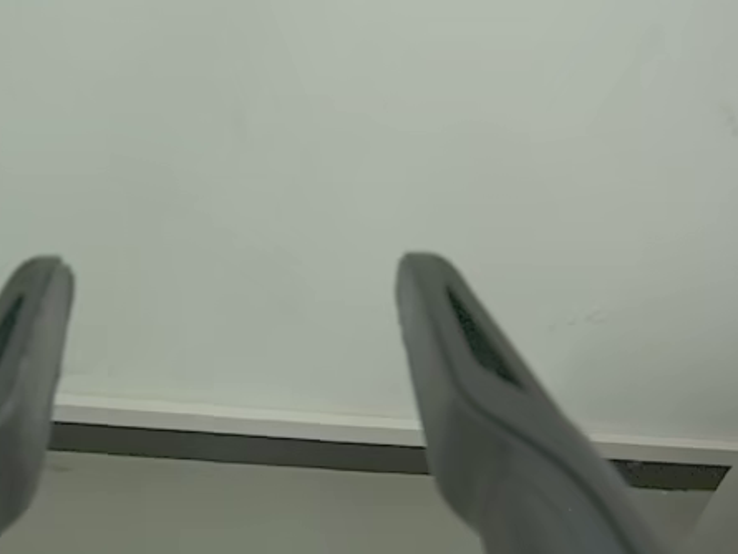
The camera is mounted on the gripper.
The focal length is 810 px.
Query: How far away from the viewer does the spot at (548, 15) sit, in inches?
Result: Depth: 26.6 in.
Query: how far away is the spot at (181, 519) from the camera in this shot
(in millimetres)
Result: I'd estimate 769 mm.
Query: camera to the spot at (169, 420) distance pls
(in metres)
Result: Close to 0.794 m.
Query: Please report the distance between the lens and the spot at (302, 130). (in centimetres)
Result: Roughly 67.7 cm from the viewpoint.
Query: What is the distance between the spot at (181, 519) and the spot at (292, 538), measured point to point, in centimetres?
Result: That's roughly 10.8 cm.
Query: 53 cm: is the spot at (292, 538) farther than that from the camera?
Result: Yes.
